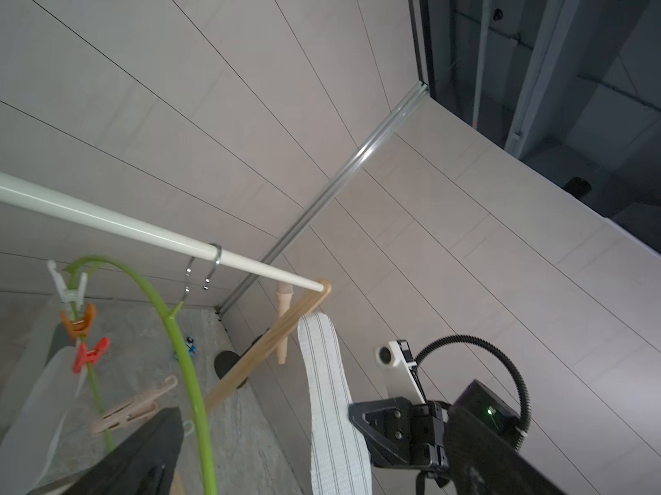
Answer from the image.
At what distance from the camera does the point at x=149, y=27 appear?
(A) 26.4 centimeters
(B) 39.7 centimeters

B

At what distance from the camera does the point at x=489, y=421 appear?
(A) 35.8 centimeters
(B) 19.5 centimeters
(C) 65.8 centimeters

A

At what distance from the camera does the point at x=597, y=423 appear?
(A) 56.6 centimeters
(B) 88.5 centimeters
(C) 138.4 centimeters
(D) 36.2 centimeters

A

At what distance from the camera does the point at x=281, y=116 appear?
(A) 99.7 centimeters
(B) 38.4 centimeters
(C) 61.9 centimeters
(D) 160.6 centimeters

C

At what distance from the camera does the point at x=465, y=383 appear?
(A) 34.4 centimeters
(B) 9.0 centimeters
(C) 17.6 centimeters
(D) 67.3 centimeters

D

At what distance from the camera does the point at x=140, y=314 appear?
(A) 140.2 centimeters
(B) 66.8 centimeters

B

